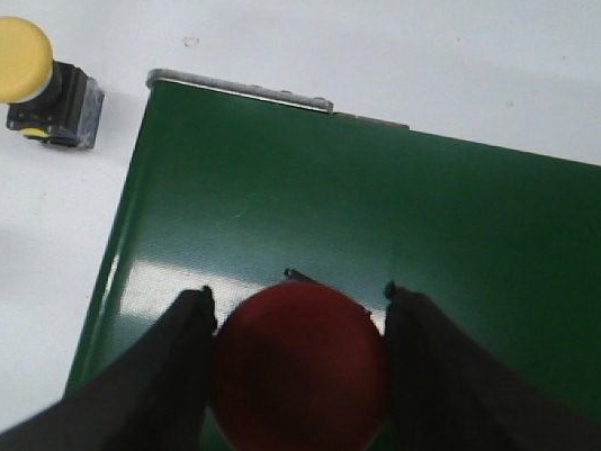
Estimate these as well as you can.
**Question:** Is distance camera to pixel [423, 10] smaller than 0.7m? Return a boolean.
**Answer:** true

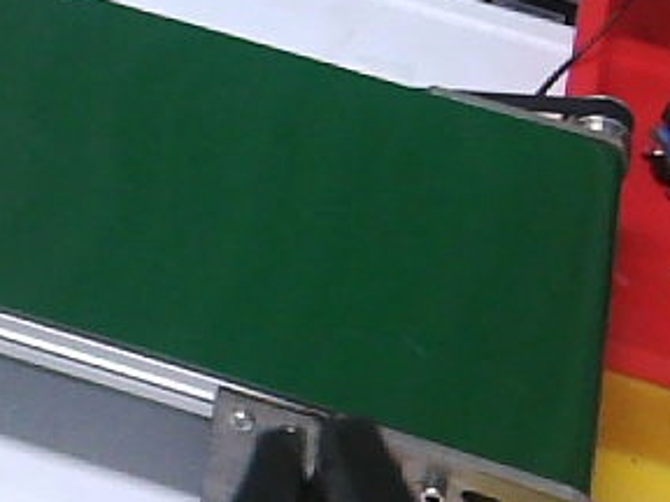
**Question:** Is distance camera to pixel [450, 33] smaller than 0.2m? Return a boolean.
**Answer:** false

